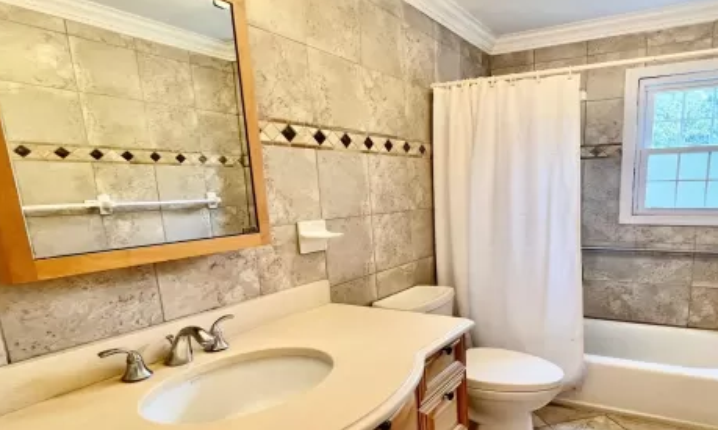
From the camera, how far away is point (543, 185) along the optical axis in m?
2.00

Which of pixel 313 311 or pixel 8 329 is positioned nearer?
pixel 8 329

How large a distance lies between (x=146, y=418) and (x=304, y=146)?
101 cm

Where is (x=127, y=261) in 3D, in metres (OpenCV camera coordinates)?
(-0.54, 0.12, 1.15)

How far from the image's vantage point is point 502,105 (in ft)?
6.89

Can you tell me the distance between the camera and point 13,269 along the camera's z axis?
987 mm

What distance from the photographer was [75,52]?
1.17 m

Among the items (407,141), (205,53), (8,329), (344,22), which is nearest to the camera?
(8,329)

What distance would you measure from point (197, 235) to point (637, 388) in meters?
2.14

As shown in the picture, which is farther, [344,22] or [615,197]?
[615,197]

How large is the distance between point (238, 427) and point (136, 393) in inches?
13.4

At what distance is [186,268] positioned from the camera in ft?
4.39

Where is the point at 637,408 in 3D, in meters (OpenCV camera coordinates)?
(1.46, 1.01, 1.91)

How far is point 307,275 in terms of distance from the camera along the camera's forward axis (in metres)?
1.67

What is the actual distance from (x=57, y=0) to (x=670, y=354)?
314 centimetres

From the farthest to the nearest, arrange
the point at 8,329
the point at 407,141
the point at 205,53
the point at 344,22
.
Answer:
the point at 407,141 → the point at 344,22 → the point at 205,53 → the point at 8,329

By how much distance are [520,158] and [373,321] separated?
118 centimetres

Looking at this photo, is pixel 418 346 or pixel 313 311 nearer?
pixel 418 346

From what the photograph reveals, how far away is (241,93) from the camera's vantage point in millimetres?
1417

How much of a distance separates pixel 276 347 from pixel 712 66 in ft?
8.94

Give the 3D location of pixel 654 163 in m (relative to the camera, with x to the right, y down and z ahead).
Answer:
(1.85, -0.32, 2.41)

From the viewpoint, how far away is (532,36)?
8.94 ft

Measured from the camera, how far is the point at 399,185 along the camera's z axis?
2129 millimetres
